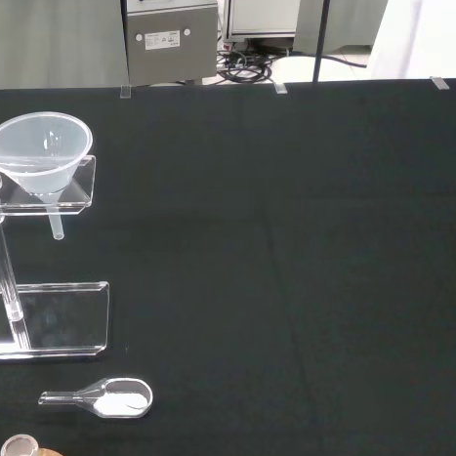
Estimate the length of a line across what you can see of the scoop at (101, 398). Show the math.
Real size ~ 10.8 cm
Endpoints: (39, 398), (151, 398)
Size in pixels = 151 - 39 = 112 px
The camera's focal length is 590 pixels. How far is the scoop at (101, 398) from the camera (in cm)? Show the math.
Distance from the camera = focal length * real size / size in pixels = 590 * 10.8 / 112 = 56.9 cm
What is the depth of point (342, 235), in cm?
74.9
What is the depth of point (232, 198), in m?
0.809
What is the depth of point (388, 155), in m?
0.884
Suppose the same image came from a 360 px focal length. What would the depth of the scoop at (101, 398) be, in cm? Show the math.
Distance from the camera = focal length * real size / size in pixels = 360 * 10.8 / 112 = 34.7 cm
